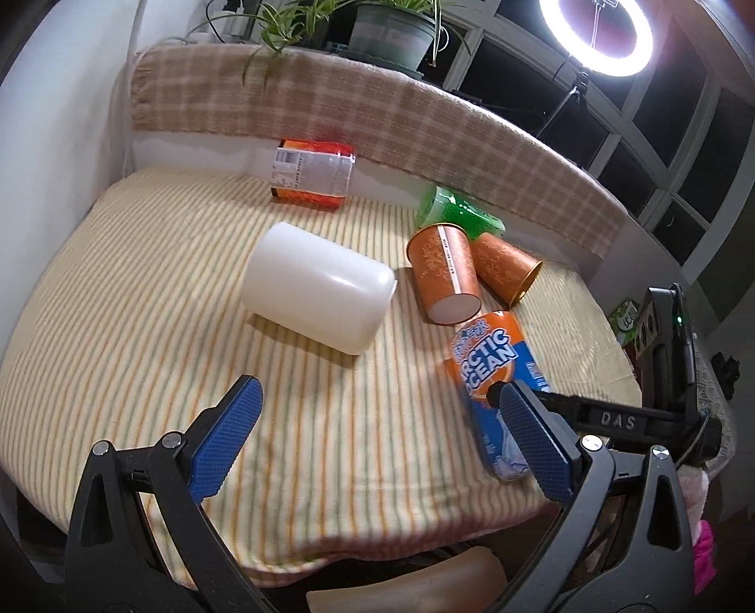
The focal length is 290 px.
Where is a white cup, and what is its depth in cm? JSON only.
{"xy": [318, 287], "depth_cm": 18.4}
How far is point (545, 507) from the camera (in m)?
0.175
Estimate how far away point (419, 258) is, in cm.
29.3
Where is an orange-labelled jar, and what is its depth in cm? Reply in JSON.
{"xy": [313, 174], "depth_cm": 31.5}
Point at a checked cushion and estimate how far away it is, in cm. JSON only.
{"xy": [377, 112], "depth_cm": 31.9}
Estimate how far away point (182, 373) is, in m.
0.169
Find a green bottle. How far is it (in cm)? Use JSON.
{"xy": [457, 212], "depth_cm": 37.7}
